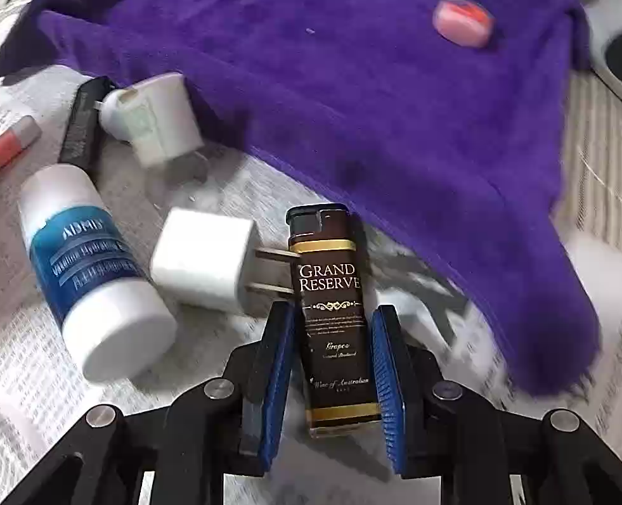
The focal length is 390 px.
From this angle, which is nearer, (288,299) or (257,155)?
(288,299)

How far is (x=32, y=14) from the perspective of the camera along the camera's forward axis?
169mm

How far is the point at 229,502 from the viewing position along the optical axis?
0.332 ft

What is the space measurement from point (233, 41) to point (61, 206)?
0.454 ft

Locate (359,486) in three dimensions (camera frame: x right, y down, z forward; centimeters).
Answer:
(1.4, 7.3, 10.5)

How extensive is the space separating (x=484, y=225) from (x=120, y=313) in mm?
107

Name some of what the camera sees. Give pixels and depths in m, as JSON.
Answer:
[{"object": "lighter", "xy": [335, 324], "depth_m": 0.116}, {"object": "purple towel", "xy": [338, 51], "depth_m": 0.188}]

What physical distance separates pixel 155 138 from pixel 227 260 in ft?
0.191

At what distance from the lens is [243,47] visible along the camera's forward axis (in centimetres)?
19.1

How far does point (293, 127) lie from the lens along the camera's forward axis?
5.10 inches

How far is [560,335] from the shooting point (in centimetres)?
10.0

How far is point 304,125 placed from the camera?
0.412 feet

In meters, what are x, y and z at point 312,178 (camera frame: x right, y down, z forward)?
(0.001, -0.028, 0.146)

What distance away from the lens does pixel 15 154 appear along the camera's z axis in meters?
0.164

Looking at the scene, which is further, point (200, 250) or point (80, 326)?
point (200, 250)

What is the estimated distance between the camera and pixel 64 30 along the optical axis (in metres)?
0.167

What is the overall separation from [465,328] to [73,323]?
125 millimetres
